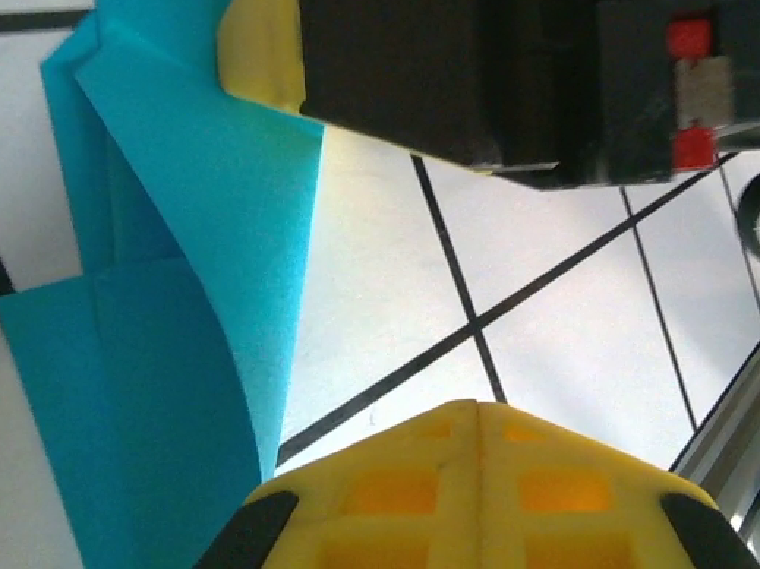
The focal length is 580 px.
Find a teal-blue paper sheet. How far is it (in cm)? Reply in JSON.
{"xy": [153, 357], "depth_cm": 11.4}
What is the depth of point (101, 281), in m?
0.110
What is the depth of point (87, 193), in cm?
11.1
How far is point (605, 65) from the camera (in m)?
0.076
